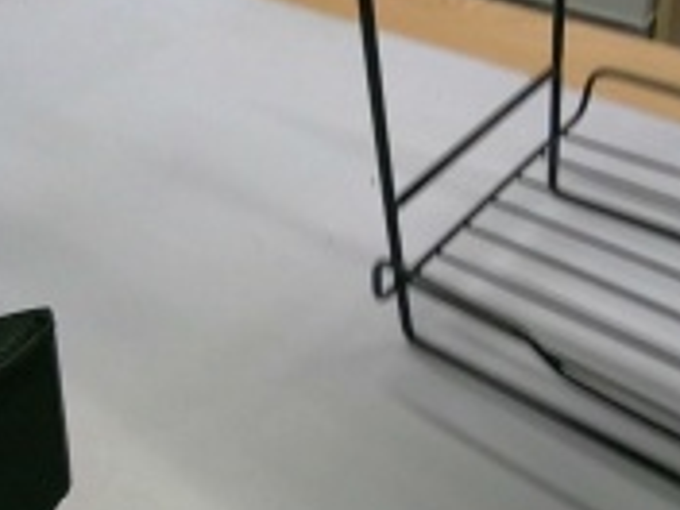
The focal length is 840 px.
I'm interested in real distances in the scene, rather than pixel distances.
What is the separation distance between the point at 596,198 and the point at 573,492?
14.8cm

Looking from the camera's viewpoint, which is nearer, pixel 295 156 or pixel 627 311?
pixel 627 311

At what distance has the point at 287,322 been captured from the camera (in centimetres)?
33.4

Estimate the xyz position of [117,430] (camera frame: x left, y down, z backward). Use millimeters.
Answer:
(81, 64, -305)

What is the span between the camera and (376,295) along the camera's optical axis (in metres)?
0.330

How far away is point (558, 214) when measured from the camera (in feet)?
1.181

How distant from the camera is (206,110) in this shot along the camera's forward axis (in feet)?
1.517

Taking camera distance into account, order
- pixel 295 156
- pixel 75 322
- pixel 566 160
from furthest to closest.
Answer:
pixel 295 156, pixel 566 160, pixel 75 322

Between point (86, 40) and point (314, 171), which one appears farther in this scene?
point (86, 40)

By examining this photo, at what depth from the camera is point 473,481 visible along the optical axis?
0.270m

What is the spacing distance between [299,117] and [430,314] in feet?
0.527

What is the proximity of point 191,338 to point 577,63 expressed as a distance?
0.282 m

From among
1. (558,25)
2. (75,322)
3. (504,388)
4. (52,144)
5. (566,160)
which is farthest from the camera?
(52,144)

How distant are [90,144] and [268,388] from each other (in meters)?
0.207

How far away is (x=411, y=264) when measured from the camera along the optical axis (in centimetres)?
34.9

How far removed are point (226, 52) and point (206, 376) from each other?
25.5cm

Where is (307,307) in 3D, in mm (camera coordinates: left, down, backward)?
(13, 21, -339)

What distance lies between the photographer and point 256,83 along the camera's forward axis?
0.477 metres

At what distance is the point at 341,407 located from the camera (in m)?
0.299

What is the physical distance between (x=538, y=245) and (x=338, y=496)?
14.0 cm

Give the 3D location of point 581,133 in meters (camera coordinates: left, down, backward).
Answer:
(-0.115, -0.058, -0.401)

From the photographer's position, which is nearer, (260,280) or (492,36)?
(260,280)

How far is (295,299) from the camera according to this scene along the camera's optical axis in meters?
0.344
